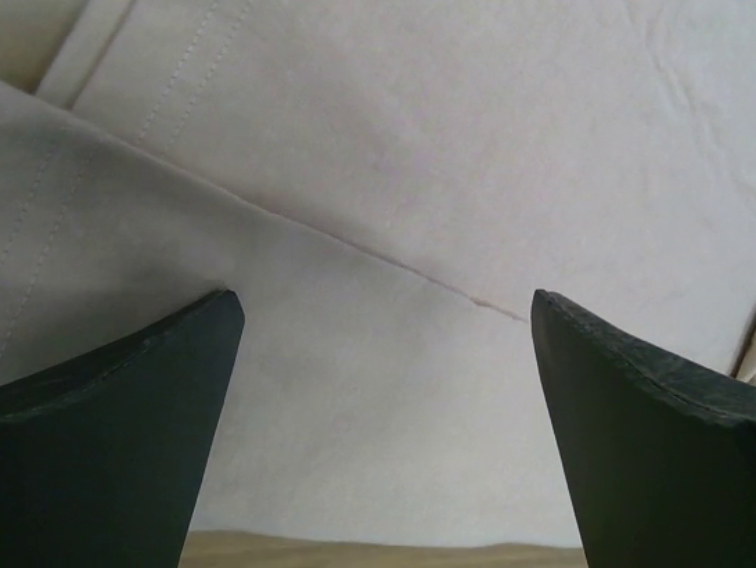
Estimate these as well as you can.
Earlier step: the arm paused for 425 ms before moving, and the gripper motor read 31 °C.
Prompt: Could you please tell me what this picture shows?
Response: It shows a pale, folded piece of fabric with stitched lines lying on a yellowish-brown surface, with two dark gripper fingers reaching in from the lower corners.

Prompt: Which way to the cloth located at (485, 111) from the tool tip, left or right? Format: JSON
Response: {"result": "right"}

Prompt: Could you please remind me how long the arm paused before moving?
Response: The arm paused for 425 ms.

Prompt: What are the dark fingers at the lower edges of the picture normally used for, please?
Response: They are normally used for gripping and picking up objects.

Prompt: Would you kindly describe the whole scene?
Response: A pale greyish fabric fills most of the view, with a fold running diagonally across it and double rows of stitching towards the left. Parts of a yellowish-brown surface show at the bottom and in the upper left corner. Two dark gripper fingers are spread apart over the fabric.

Prompt: Along the tool's pointing axis, how far past the tip is the cloth located at (485, 111) (cm)? Format: JSON
Response: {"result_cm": 7.3}

